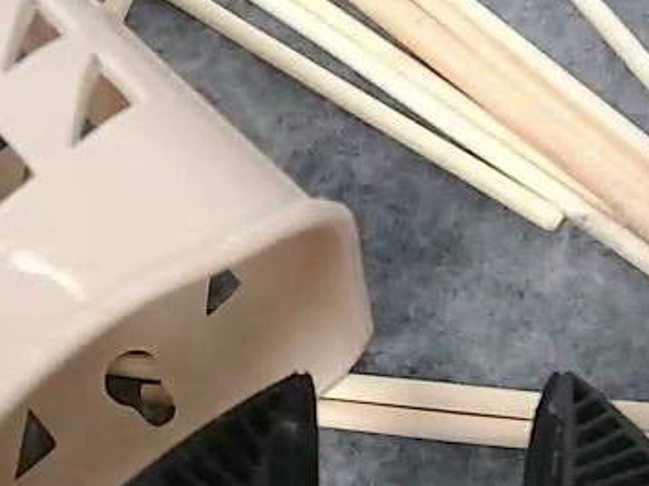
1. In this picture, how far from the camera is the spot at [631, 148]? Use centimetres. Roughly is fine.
18 centimetres
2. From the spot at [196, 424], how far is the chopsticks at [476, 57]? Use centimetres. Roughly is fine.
11 centimetres
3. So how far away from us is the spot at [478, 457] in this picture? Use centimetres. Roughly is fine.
16 centimetres
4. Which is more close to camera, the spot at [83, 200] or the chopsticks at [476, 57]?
The spot at [83, 200]
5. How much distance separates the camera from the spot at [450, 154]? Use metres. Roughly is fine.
0.19 metres
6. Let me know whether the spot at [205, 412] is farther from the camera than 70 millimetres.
Yes
